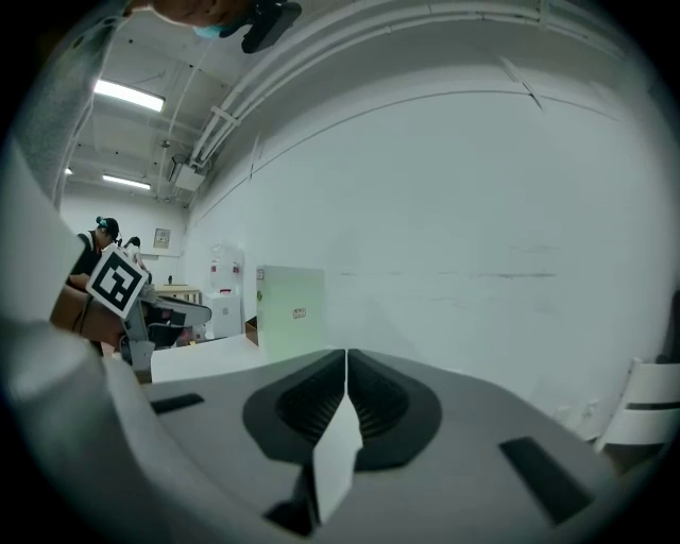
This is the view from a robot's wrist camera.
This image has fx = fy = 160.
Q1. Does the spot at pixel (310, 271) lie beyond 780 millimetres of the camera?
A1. no

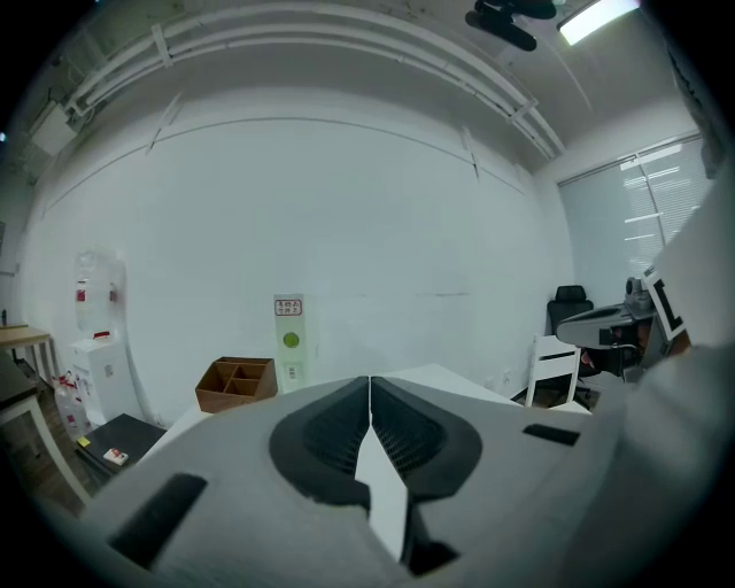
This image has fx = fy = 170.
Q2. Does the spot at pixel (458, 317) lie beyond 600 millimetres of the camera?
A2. yes

